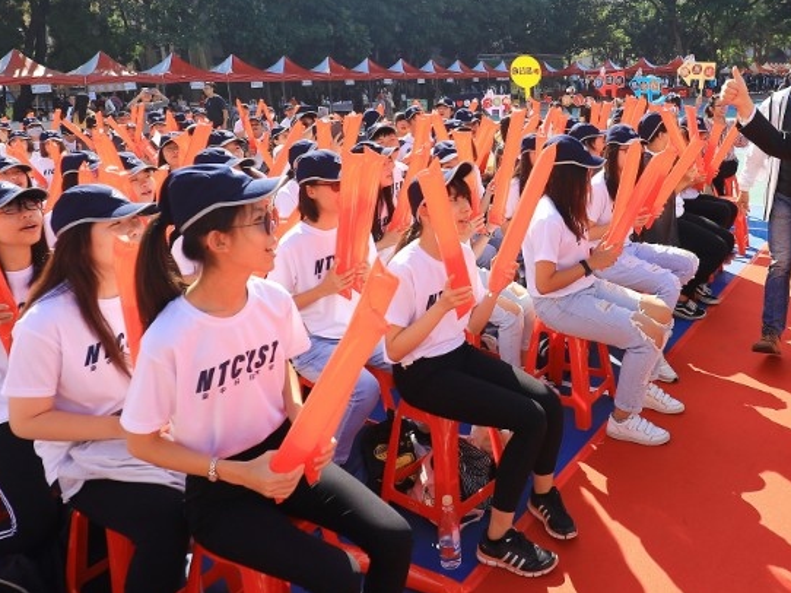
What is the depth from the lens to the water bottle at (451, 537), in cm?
278.5
